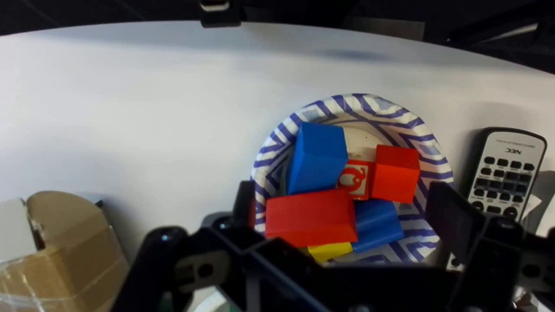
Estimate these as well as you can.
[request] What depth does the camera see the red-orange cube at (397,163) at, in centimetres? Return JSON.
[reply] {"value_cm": 22.9}
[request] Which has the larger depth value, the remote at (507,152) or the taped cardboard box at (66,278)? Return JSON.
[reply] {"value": "remote"}
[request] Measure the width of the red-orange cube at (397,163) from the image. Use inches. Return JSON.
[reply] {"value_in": 1.2}
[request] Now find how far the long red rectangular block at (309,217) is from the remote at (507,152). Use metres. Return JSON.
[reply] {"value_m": 0.165}
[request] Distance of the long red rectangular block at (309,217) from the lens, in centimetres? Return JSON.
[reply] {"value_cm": 21.9}
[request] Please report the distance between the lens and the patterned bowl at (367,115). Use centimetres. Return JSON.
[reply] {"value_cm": 23.4}
